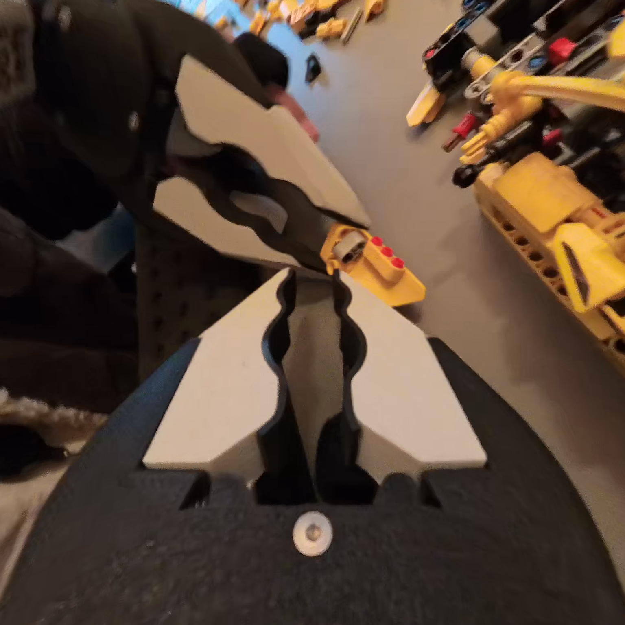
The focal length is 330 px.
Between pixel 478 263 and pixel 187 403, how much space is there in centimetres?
12.3

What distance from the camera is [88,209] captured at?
33.1cm

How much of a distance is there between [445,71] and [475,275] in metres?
0.098

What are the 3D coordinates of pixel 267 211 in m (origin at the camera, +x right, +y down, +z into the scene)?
(-0.028, -0.062, 0.199)

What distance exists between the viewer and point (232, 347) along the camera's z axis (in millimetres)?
92

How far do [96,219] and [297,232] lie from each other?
265mm

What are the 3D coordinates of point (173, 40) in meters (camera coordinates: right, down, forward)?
(-0.055, -0.109, 0.129)

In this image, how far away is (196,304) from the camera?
0.211m

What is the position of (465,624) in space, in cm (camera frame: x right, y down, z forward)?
(1.9, 3.9, 4.1)

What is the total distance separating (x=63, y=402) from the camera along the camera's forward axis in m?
0.189

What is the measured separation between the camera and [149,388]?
0.263ft

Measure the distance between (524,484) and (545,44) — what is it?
14.5 centimetres

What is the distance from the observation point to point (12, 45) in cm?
12.9

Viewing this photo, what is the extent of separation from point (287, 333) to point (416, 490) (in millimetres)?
60

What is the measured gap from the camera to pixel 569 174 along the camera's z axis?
0.293 ft

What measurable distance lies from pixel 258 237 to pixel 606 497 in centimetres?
15.9

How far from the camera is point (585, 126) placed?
9.0 cm

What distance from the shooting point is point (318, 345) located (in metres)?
0.175
